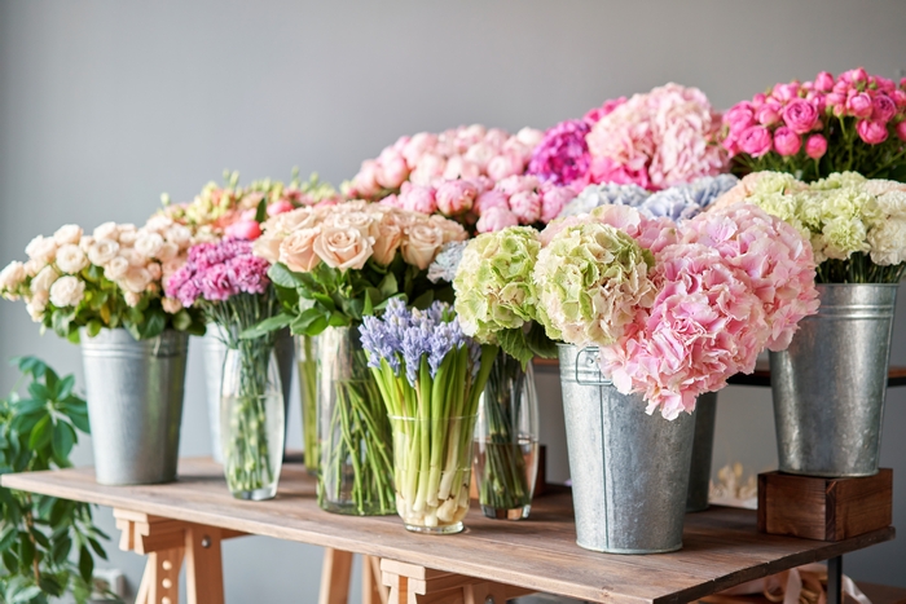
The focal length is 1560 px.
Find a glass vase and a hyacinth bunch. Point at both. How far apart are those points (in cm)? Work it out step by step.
Glass vase: pixel (351, 430), depth ≈ 237.2 cm
Hyacinth bunch: pixel (427, 406), depth ≈ 216.3 cm
Gap in the image plane ≈ 12.9 cm
Depth gap = 237.2 - 216.3 = 20.9 cm
Straight-line distance = sqrt(gap in the image plane^2 + depth gap^2) = sqrt(12.9^2 + 20.9^2) = 24.6 cm
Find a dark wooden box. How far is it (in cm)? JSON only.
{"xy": [825, 505], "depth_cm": 212.9}
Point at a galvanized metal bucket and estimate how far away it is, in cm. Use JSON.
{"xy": [623, 463], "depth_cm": 201.6}
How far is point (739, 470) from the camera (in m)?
2.851
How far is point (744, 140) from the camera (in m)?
2.344
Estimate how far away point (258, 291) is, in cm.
246.8
